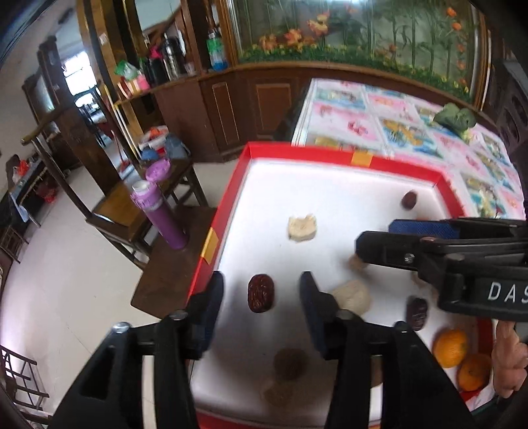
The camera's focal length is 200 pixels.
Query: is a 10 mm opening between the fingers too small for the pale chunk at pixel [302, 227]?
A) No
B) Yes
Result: B
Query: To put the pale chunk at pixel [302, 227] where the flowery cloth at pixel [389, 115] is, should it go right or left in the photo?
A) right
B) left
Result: A
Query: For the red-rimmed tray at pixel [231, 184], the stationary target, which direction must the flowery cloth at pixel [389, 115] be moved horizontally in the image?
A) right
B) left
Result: B
